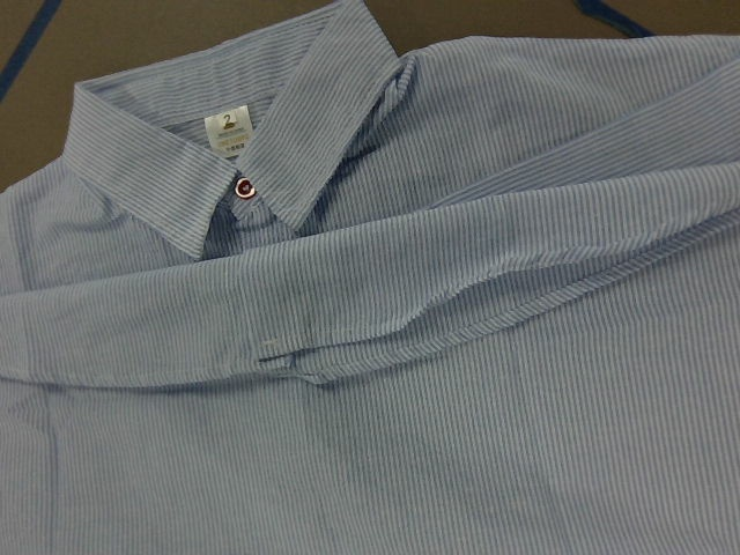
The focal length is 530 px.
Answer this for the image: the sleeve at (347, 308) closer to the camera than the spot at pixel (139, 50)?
Yep.
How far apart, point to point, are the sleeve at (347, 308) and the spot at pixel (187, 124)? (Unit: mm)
135
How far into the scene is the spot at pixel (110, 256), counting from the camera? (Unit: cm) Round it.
29
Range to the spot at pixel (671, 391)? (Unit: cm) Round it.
24
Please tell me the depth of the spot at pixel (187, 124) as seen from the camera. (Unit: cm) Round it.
29
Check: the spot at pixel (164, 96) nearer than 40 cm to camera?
Yep.
